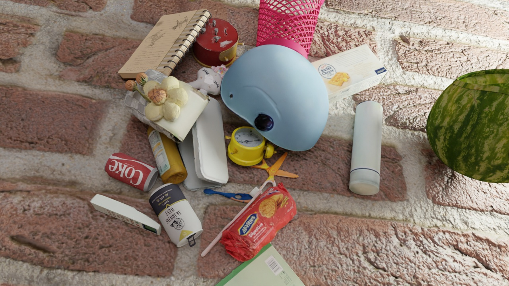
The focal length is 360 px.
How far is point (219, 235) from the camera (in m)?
0.74
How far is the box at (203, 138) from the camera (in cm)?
81.0
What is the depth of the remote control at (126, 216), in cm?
70.5
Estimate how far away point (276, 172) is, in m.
0.81
